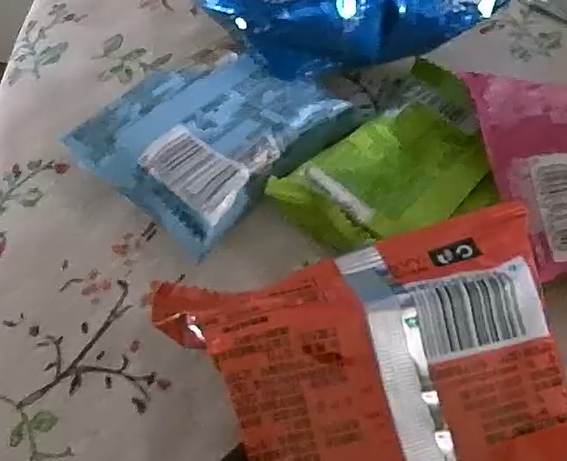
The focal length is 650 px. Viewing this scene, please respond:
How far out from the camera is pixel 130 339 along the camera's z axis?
18.2 cm

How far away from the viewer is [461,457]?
4.76 inches

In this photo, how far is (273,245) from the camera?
19.3 cm

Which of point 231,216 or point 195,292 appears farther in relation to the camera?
point 231,216

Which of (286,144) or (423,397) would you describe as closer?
(423,397)

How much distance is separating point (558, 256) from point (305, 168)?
0.249ft

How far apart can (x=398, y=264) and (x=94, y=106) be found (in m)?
0.14

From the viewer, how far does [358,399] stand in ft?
0.41

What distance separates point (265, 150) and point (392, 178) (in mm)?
38

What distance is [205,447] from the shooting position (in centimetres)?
16.5

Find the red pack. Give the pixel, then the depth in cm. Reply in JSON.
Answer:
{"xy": [394, 401], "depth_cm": 12.5}

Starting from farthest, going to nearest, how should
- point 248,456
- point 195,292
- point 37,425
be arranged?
point 37,425
point 195,292
point 248,456

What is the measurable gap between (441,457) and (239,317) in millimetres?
50

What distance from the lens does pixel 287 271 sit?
18.9cm

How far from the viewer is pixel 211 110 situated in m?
0.20

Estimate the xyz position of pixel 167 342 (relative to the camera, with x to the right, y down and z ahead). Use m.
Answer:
(-0.034, 0.031, 0.180)

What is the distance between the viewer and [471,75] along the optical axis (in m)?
0.19

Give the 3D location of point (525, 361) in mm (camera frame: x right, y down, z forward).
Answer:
(51, 28, 129)
